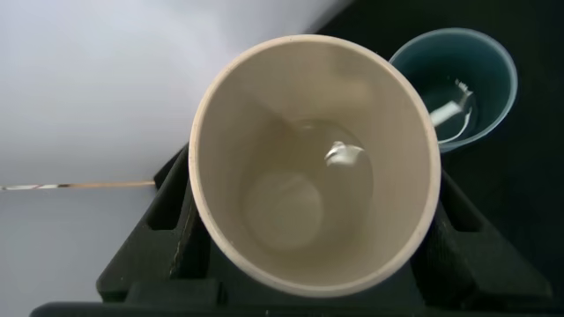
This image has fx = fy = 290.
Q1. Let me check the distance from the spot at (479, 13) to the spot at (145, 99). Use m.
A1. The distance is about 0.322 m.

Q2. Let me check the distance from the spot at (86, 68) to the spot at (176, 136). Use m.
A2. The distance is about 0.137 m.

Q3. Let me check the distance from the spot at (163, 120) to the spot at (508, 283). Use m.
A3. The distance is about 0.322 m.

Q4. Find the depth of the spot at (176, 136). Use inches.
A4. About 14.0 in.

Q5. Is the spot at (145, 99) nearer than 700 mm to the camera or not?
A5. yes

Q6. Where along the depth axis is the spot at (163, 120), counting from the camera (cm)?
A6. Looks like 32.1 cm.

